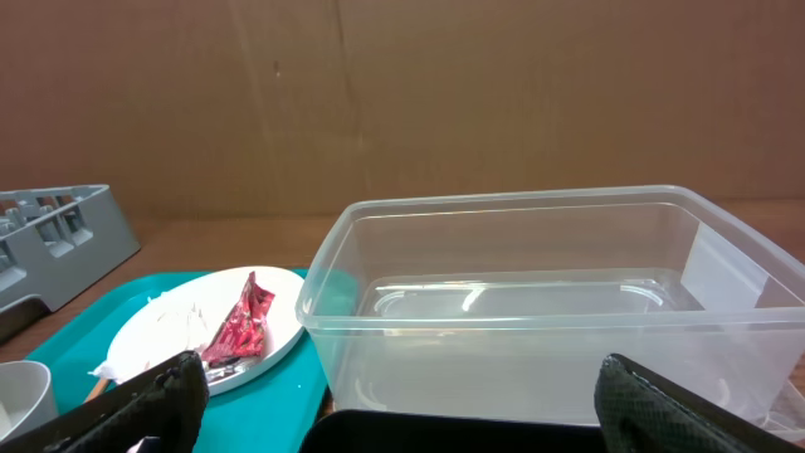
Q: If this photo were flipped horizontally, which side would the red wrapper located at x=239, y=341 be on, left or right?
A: Right.
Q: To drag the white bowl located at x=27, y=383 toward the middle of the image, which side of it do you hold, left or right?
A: Right.
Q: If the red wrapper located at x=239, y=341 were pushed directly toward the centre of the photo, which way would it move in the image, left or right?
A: Right.
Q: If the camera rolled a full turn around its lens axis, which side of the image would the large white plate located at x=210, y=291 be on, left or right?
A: Left.
